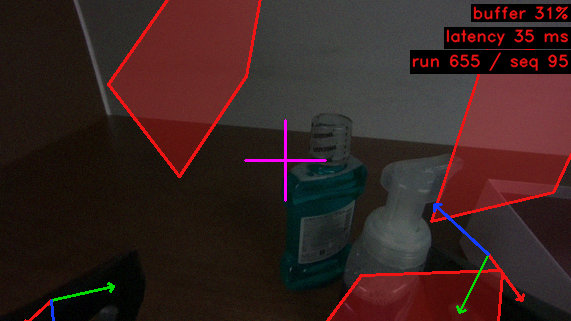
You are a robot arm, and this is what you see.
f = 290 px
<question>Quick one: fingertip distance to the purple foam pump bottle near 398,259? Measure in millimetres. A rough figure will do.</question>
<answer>105</answer>
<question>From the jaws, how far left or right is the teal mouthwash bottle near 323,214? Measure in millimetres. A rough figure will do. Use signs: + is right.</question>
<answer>+31</answer>
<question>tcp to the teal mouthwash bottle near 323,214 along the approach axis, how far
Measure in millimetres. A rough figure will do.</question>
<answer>127</answer>
